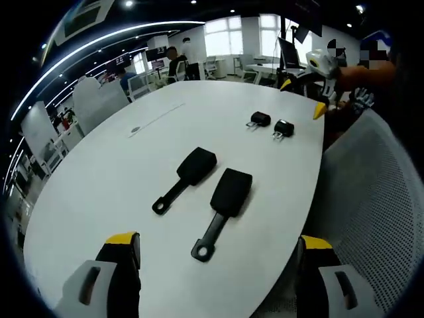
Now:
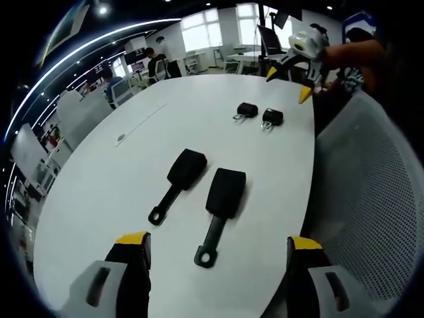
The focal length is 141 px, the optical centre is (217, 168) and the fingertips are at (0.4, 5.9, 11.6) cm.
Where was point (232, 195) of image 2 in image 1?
[237, 195]
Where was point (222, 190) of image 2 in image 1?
[228, 189]
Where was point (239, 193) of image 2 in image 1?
[244, 193]
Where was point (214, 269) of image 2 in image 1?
[211, 263]
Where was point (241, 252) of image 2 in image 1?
[238, 251]
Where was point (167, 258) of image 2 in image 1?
[165, 247]
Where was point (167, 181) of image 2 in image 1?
[176, 174]
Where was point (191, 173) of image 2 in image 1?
[200, 170]
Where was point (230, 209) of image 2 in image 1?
[234, 208]
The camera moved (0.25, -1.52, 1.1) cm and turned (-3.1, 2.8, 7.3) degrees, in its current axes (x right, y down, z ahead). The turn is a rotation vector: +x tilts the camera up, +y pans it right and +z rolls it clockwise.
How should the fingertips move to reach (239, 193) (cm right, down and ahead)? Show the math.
Same point in image 1: (244, 193)
Lens distortion: small
Without the rotation = (244, 193) rotated by (3.1, -2.8, -7.3) degrees = (239, 182)
Shift in y = 182 - 193 = -11 px
Pixels from centre = 182 - 168 = 14 px
Depth = (focal length × move down - pixels from centre × move ahead) / shift = (141 × (-1.52) - 14 × 1.1) / (-11) = (-214.32 - 15.4) / (-11) = -229.72 / (-11) = 20.9 cm
Right of the camera = (x - centre x) × depth / focal length = (239 - 217) × 20.9 / 141 = 3.3 cm
Down from the camera = (y - centre y) × depth / focal length = (193 - 168) × 20.9 / 141 = 3.7 cm
Offset = (right, down, depth) - fingertips = (3.3, 3.7, 20.9) - (0.4, 5.9, 11.6) = (2.9, -2.2, 9.3) cm
Between the fingers? no
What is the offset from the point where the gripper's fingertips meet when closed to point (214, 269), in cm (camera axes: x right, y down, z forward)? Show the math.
Same point in image 1: (211, 263)
Lens distortion: too large to triangulate
Estimated depth ≈ 16.3 cm
Right of the camera ≈ -0.4 cm
Down from the camera ≈ 14.4 cm
Offset = (right, down, depth) - fingertips = (-0.4, 14.4, 16.3) - (0.4, 5.9, 11.6) = (-0.8, 8.5, 4.7) cm
Between the fingers? no
